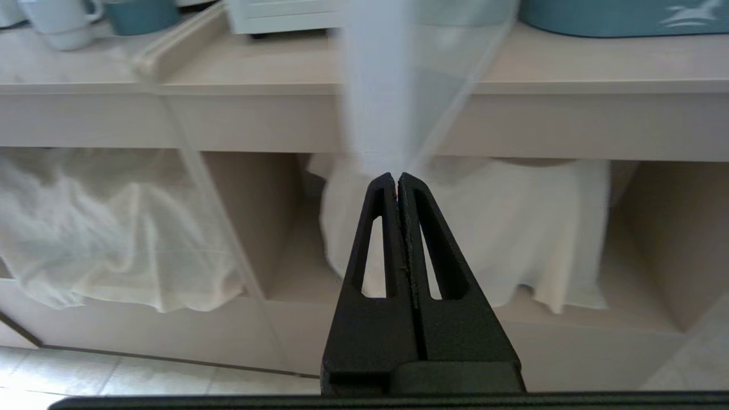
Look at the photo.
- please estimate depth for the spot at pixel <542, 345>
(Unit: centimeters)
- 78 cm
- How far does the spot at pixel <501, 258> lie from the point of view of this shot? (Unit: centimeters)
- 70 cm
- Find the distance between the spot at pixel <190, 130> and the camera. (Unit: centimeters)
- 51 cm
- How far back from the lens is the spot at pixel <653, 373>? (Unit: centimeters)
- 81 cm
